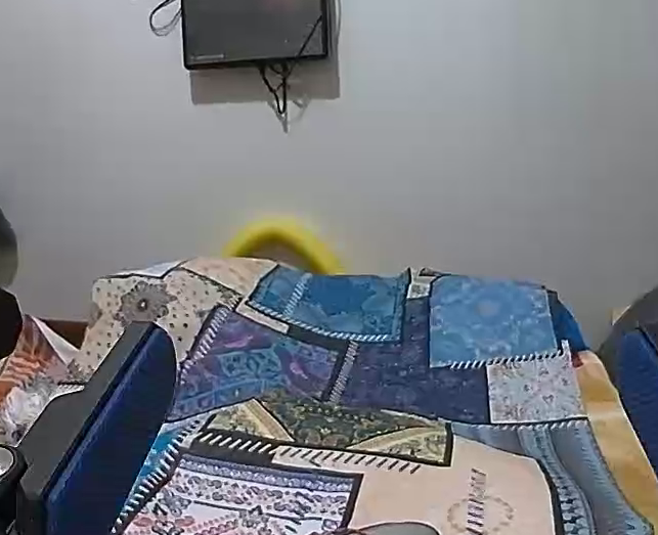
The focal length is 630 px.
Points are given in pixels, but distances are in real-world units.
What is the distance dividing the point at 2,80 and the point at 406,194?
4.297ft

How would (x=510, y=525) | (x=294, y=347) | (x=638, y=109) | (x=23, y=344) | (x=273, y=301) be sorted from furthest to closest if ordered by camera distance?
(x=638, y=109)
(x=23, y=344)
(x=273, y=301)
(x=294, y=347)
(x=510, y=525)

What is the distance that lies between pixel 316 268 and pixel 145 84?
71.2 centimetres

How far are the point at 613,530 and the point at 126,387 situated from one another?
0.464 meters

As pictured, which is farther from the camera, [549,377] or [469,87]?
[469,87]

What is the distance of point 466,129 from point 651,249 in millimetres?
643

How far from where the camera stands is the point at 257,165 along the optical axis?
1723mm

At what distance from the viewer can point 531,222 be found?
1661 millimetres

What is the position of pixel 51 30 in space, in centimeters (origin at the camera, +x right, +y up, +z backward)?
(-85.5, 68.0, -168.7)

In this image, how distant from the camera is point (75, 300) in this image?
6.390 feet

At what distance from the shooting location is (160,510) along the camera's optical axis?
1.661 feet

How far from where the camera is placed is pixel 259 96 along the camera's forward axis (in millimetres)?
1661

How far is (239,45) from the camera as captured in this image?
1.549m

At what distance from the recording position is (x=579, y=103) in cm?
153.8

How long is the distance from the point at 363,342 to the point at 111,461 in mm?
911

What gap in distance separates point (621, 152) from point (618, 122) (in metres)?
0.085

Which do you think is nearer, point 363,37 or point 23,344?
point 23,344

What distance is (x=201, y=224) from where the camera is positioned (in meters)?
1.801

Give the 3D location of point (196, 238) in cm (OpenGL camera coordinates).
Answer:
(-38.4, 7.7, -181.8)

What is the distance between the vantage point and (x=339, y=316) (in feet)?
3.467

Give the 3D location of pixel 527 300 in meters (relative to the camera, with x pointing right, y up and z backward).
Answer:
(0.309, -0.057, -0.964)

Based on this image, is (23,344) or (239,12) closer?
(23,344)

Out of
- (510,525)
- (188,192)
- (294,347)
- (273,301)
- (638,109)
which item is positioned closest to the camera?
(510,525)
